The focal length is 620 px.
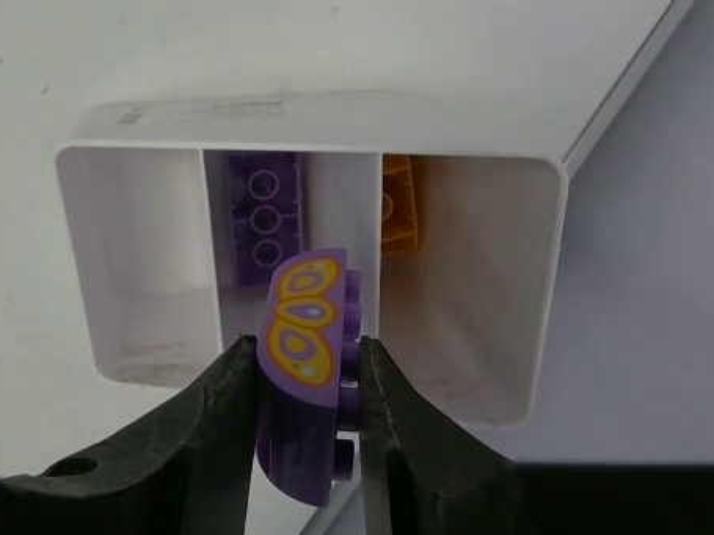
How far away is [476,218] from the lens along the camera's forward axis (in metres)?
0.227

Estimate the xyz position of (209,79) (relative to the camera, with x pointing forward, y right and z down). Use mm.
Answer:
(263, -64, -81)

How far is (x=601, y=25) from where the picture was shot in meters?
0.303

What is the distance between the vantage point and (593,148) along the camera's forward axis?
356mm

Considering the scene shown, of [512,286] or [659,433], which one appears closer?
[512,286]

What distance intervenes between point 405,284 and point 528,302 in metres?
0.092

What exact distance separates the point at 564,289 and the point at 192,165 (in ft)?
0.677

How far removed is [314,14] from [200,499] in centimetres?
23.2

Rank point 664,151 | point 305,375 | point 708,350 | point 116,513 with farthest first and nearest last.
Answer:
point 664,151 → point 708,350 → point 305,375 → point 116,513

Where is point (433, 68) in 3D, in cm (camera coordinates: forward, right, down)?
(28.9, 3.6, -9.3)

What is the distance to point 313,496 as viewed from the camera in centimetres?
14.0

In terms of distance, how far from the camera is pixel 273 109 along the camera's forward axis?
245mm

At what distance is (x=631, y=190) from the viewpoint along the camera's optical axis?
326 millimetres

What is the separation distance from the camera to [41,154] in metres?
0.256

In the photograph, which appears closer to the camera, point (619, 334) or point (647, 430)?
point (647, 430)

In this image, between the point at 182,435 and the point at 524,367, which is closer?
the point at 182,435

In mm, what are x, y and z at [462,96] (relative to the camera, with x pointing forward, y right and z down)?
(299, 50, -82)

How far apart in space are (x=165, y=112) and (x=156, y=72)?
0.032 meters

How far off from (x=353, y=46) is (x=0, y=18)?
143 millimetres

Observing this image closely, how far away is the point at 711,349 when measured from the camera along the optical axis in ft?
0.853

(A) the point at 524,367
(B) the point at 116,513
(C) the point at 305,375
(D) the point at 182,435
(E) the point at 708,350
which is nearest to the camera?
(B) the point at 116,513

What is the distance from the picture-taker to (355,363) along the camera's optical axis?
0.138 m

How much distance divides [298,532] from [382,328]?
0.195 m
